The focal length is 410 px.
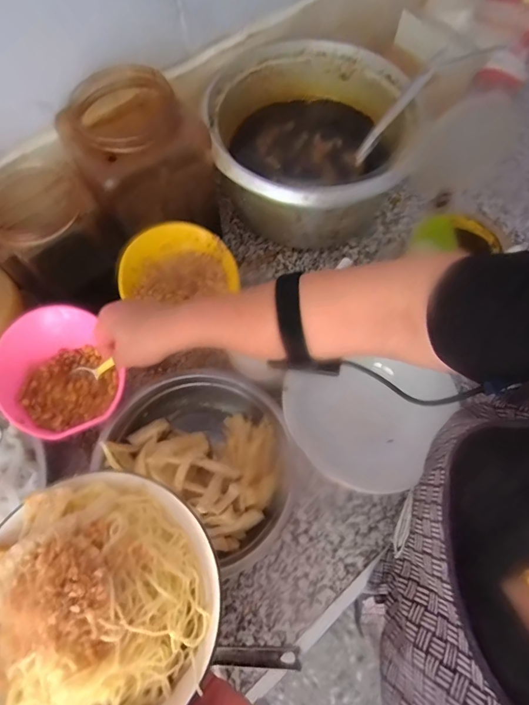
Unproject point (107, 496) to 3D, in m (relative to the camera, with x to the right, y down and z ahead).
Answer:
(-0.120, 0.110, 0.317)

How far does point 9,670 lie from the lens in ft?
0.90

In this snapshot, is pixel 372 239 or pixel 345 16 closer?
pixel 372 239

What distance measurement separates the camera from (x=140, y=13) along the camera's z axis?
1.580 ft

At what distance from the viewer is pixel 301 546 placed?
471mm

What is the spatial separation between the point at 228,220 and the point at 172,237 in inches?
5.94

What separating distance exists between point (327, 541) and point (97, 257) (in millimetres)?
436

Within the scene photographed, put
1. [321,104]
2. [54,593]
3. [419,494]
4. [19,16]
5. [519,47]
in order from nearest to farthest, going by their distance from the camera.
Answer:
[54,593]
[419,494]
[19,16]
[321,104]
[519,47]

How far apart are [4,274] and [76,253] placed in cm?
8.2

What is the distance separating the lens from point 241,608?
1.447 ft

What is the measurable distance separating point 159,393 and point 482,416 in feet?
1.09

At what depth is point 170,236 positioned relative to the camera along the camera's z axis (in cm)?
49.3

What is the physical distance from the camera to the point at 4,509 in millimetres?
455

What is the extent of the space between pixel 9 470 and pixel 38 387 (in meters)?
0.11

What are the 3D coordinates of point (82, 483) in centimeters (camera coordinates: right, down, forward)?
(-14.0, 10.1, 31.9)

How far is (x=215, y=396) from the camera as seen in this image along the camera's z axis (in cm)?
50.6

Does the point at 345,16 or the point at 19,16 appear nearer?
the point at 19,16

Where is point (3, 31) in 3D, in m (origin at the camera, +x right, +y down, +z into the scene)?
(-0.277, -0.342, 0.439)

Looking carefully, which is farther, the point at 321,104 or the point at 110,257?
the point at 321,104

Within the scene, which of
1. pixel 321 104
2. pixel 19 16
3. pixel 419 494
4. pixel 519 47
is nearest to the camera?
pixel 419 494

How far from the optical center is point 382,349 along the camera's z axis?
1.077ft

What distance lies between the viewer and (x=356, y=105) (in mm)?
597

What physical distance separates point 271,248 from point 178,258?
0.479 feet
